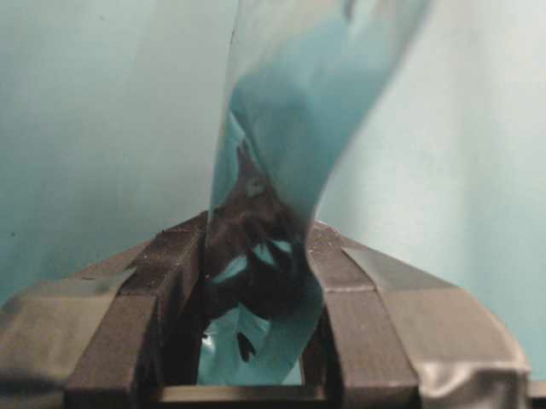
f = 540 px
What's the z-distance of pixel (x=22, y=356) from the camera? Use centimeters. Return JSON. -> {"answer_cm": 6.7}
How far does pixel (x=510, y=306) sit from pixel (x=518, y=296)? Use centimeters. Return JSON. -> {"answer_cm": 0.5}
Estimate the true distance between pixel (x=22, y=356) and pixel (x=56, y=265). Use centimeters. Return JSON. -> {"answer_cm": 8.3}
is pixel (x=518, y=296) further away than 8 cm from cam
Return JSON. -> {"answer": true}
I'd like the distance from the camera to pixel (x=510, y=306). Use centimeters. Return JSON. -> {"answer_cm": 17.1}
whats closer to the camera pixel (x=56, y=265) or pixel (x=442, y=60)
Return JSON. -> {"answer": "pixel (x=56, y=265)"}
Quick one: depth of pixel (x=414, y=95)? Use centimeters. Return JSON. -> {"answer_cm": 20.0}
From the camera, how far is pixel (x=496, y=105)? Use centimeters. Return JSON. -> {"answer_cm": 20.6}
